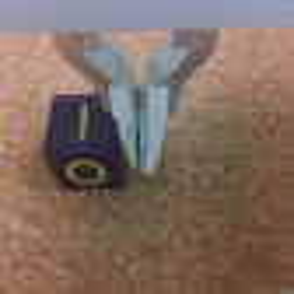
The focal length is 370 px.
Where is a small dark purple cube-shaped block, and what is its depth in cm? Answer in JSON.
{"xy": [82, 148], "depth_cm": 16.0}
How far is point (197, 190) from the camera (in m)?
0.194
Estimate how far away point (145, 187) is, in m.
0.194
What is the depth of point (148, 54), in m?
0.245
